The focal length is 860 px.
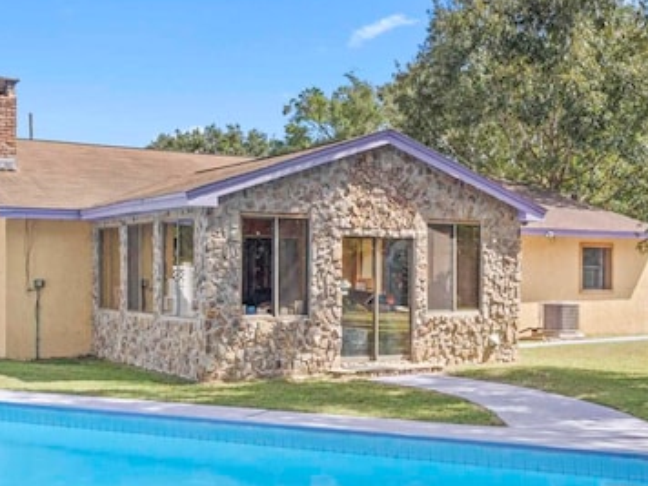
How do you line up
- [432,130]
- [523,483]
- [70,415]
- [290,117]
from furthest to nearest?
1. [290,117]
2. [432,130]
3. [70,415]
4. [523,483]

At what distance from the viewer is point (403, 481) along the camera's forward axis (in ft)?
27.6

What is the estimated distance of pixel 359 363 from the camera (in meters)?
13.8

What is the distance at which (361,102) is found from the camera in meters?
42.4

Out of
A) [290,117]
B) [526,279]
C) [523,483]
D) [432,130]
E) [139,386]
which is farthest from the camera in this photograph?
[290,117]

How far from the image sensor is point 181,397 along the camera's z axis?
1122 cm

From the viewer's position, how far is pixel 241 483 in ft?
28.2

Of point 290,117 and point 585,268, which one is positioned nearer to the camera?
point 585,268

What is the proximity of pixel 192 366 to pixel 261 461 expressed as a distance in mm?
4137

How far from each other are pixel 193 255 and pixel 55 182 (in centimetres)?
542

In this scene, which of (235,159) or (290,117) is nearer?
(235,159)

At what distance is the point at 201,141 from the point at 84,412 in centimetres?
4124

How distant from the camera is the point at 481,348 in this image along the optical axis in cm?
1520

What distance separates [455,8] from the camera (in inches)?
1095

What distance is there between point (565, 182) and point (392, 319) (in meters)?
16.3

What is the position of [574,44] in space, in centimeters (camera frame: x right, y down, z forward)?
(719, -570, 2543)

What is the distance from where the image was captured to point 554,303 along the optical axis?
68.9 feet

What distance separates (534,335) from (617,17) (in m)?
10.4

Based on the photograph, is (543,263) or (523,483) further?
(543,263)

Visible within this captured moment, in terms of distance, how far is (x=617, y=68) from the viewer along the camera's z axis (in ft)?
84.1

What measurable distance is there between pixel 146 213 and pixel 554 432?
25.7 ft

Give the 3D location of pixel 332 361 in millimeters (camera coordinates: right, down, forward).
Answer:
(126, 1874, 13552)

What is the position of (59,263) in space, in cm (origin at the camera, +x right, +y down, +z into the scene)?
(-499, 38, 1597)
